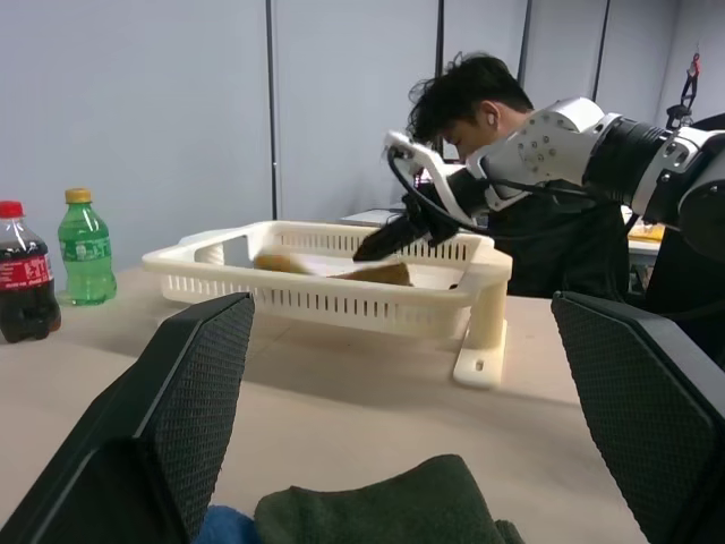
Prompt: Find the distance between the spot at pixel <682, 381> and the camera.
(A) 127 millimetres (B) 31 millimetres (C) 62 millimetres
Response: C

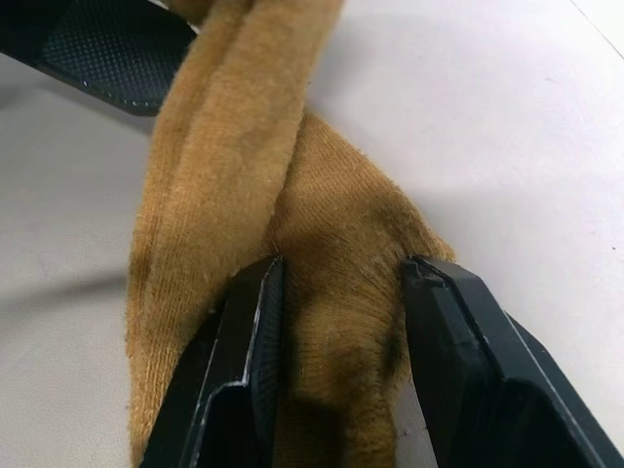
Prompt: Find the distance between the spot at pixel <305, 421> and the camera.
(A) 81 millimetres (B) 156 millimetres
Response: A

